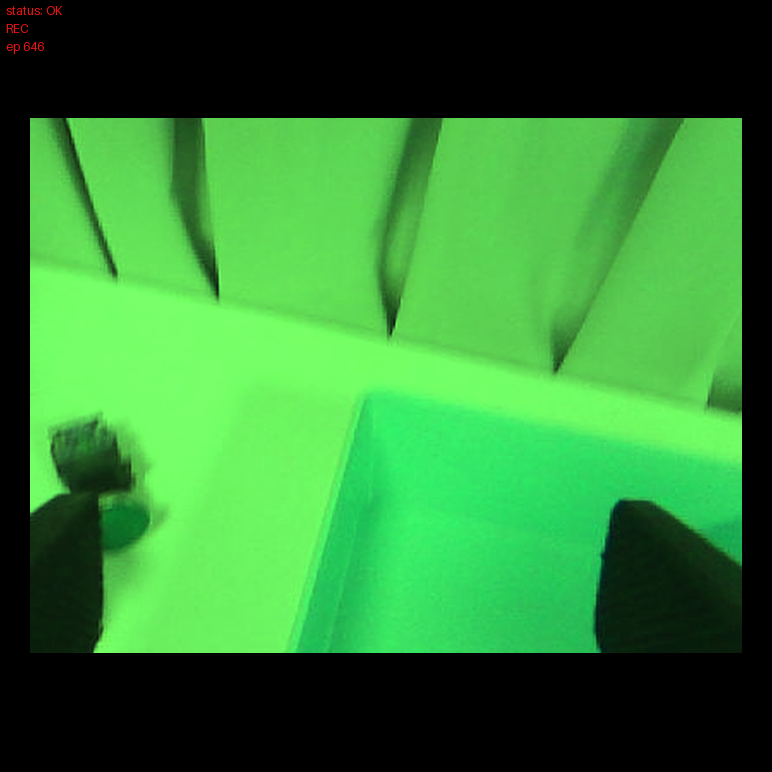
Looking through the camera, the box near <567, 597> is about 487 mm away.
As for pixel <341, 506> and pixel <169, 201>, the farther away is pixel <169, 201>.
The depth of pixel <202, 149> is 490 mm.
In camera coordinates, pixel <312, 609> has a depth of 375 mm.
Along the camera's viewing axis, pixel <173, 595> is 466 mm out.
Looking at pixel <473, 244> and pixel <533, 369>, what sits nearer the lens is pixel <473, 244>.
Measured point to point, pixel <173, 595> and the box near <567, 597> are 220 mm apart.
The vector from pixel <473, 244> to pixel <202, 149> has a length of 168 mm.
